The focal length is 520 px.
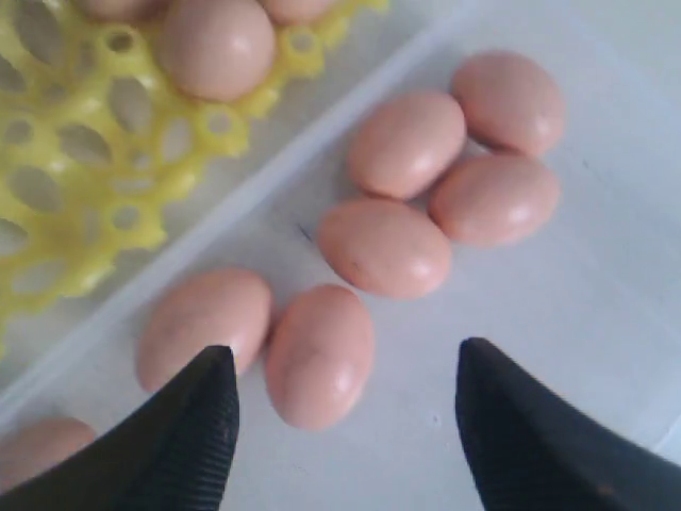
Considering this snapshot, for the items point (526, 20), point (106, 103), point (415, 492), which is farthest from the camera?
point (526, 20)

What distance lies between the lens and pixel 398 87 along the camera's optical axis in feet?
0.88

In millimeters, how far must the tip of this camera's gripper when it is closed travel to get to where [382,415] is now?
132

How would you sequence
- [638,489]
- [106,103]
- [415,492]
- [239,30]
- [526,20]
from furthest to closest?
[526,20]
[415,492]
[106,103]
[239,30]
[638,489]

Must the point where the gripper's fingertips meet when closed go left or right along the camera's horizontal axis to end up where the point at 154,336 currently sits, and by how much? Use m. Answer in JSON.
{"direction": "left", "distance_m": 0.070}

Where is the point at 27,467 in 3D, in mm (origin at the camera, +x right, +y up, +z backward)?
(-112, -84, -190)

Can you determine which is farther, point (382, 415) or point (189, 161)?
point (382, 415)

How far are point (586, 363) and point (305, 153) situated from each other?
0.17 metres

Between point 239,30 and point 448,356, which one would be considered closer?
point 239,30

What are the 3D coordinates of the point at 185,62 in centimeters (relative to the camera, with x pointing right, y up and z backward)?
(-5.4, 6.1, -18.6)

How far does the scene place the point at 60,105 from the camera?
0.651ft

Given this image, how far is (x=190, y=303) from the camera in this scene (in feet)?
0.65

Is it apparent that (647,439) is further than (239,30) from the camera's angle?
Yes

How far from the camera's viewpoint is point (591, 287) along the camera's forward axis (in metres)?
0.27

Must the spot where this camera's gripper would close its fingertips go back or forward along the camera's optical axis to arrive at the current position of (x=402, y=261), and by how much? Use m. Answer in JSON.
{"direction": "forward", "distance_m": 0.090}

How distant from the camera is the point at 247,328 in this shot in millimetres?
200

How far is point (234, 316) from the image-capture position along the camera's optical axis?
0.20m

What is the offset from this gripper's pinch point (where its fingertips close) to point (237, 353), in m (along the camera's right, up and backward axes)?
(-0.040, -0.011, -0.078)

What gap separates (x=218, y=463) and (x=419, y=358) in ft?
0.52

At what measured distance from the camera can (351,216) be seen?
0.22 meters

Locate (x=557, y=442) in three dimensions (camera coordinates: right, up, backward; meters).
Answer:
(0.031, -0.030, -0.076)

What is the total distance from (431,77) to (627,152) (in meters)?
0.12

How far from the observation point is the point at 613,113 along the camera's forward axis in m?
0.29

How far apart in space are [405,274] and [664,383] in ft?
0.53

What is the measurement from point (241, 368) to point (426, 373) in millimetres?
92

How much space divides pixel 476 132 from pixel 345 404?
0.431 feet

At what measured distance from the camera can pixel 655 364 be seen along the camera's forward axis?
26.9 centimetres
